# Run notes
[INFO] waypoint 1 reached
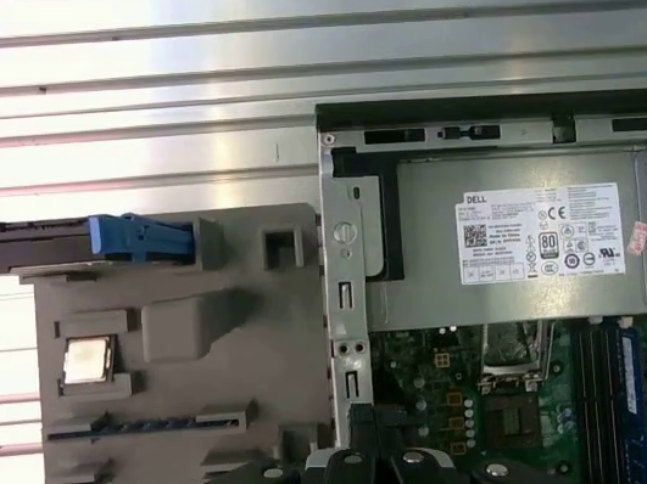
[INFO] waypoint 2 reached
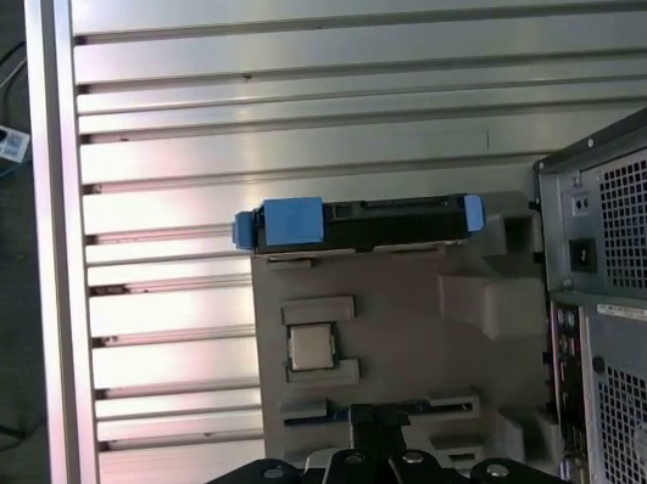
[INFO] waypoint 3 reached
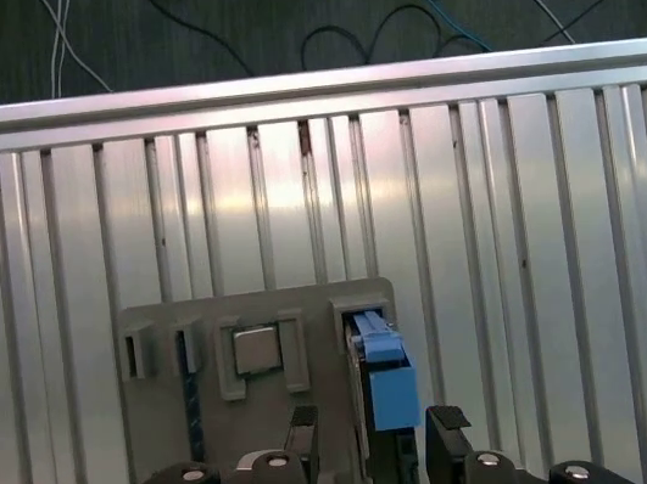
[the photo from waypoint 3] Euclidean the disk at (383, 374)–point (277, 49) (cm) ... 117
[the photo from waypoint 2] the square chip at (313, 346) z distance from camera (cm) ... 36
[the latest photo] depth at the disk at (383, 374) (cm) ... 21
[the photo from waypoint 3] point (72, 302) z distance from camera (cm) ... 38
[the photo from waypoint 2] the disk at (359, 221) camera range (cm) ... 22
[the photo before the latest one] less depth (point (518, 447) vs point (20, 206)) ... point (518, 447)
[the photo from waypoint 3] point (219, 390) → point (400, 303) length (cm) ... 15
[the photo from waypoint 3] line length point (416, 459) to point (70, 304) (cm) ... 29
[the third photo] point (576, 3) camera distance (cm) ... 124
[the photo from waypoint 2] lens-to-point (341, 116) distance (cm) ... 38
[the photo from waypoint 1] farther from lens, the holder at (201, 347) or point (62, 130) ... point (62, 130)
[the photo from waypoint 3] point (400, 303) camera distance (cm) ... 38
